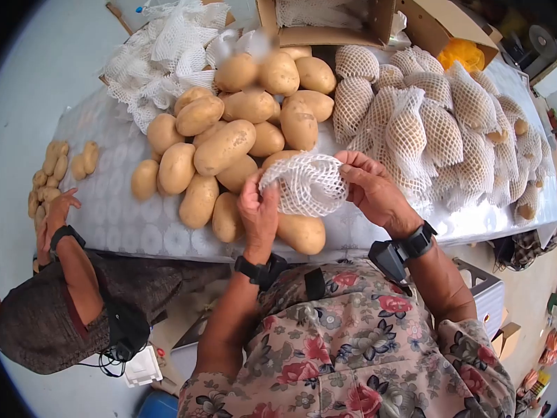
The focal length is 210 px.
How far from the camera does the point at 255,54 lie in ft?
1.080

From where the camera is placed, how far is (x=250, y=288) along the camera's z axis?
0.323 meters

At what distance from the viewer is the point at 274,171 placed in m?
0.294

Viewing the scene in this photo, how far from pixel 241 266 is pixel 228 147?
0.189m

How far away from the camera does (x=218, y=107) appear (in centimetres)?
33.1

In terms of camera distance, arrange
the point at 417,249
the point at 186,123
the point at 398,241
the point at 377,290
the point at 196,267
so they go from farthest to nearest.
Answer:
the point at 196,267 → the point at 186,123 → the point at 377,290 → the point at 398,241 → the point at 417,249

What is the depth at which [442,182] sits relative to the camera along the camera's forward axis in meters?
0.325

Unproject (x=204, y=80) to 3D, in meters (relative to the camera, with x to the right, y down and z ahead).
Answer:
(-0.160, -0.271, 0.374)

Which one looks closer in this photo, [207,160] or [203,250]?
[207,160]

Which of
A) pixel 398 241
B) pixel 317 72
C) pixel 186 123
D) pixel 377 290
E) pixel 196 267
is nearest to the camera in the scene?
pixel 398 241

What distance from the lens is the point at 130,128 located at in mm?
476

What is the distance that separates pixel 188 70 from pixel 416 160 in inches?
19.14

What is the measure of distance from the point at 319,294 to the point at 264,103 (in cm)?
31.8

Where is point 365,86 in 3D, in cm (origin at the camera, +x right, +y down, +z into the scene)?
(17.1, -25.1, 35.6)

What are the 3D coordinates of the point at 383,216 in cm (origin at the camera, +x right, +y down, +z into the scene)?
(14.0, 1.0, 26.3)

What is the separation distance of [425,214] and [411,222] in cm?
18.1

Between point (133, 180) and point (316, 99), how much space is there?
16.91 inches

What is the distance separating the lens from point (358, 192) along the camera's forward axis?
303 millimetres

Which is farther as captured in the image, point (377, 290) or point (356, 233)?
point (356, 233)

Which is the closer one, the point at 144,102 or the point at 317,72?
the point at 317,72

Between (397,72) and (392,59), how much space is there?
0.231 ft

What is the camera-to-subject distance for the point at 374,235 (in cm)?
38.1

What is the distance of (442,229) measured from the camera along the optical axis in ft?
1.151
